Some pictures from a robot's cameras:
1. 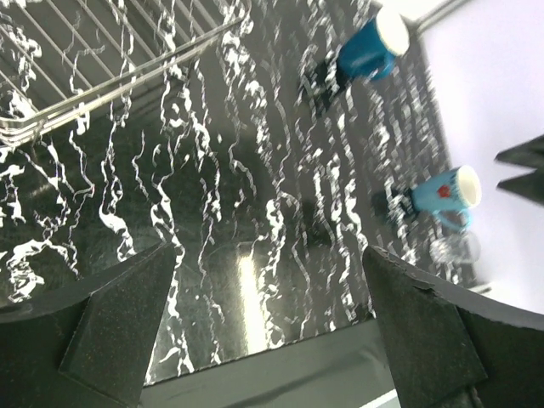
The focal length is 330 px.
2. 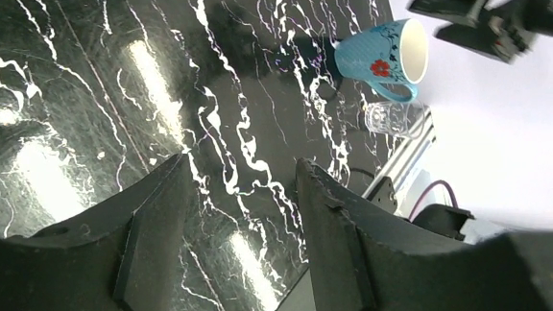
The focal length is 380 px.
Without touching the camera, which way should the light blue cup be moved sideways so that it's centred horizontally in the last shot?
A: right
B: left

B

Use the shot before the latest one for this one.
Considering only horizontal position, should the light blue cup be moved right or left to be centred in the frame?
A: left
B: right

A

